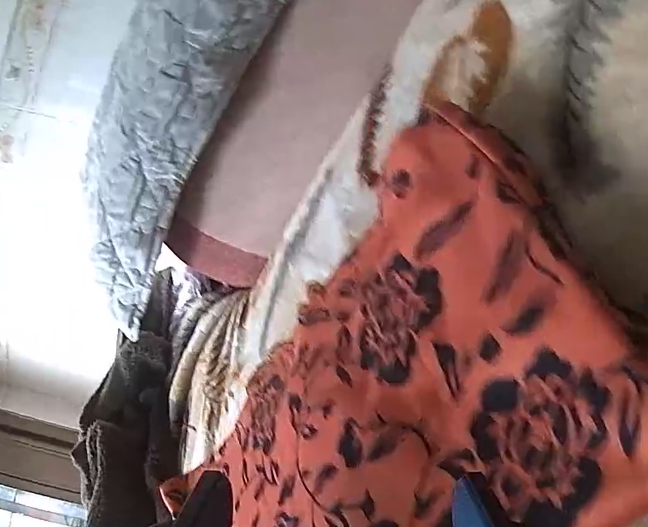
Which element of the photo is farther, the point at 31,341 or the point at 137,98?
the point at 31,341

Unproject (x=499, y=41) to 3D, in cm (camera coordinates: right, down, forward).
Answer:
(12.5, -16.9, 30.6)

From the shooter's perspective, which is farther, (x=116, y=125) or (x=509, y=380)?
(x=116, y=125)

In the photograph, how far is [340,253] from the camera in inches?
16.45

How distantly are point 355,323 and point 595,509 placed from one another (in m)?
0.198

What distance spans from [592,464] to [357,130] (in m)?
0.437

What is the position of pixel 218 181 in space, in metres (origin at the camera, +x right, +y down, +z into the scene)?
(-0.143, -0.115, 0.634)

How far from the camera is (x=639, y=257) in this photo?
0.528 feet

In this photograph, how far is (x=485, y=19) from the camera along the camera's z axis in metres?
0.332

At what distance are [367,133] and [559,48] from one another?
0.247 m

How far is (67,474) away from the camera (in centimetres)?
114.2

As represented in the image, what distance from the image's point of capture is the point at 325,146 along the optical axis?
0.601m

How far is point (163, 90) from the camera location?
51.1cm

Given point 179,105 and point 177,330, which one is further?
point 177,330

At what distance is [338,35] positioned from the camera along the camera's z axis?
20.55 inches

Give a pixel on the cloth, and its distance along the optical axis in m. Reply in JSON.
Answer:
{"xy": [442, 390], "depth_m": 0.205}

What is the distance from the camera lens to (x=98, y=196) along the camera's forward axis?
2.100ft

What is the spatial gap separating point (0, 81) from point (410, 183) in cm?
91.3
